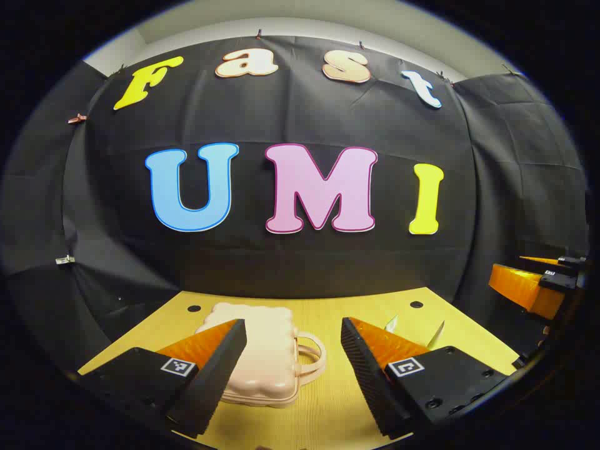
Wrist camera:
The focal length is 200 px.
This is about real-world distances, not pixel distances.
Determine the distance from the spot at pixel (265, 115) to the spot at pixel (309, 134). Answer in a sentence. It comes to 6.2 in.
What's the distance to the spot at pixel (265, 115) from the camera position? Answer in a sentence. The depth is 21.8 in.
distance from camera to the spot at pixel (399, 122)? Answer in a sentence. I'd say 22.8 in.
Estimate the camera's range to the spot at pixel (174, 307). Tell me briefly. Close to 23.5 in.
